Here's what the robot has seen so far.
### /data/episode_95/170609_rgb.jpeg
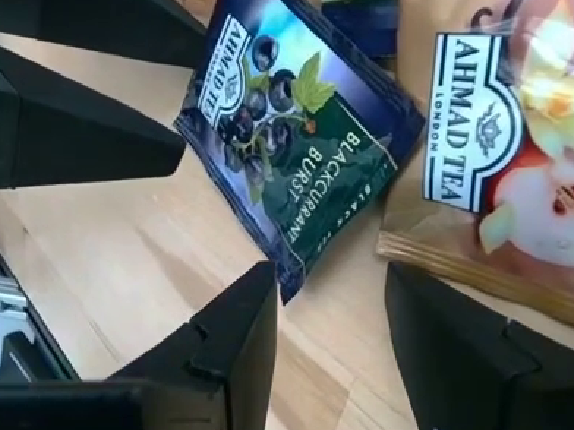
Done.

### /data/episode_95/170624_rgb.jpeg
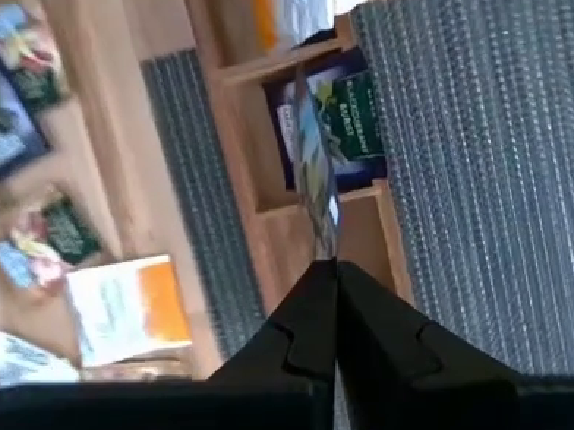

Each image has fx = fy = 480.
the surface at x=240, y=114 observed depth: 26.5 centimetres
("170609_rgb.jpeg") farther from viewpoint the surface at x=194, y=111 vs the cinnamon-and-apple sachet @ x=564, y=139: the surface at x=194, y=111
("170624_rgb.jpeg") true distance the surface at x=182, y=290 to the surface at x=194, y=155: 8.8 centimetres
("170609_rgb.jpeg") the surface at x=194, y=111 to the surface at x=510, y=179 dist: 8.4 centimetres
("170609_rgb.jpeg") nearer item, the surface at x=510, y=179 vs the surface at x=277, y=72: the surface at x=510, y=179
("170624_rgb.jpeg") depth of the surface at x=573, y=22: 26.6 centimetres
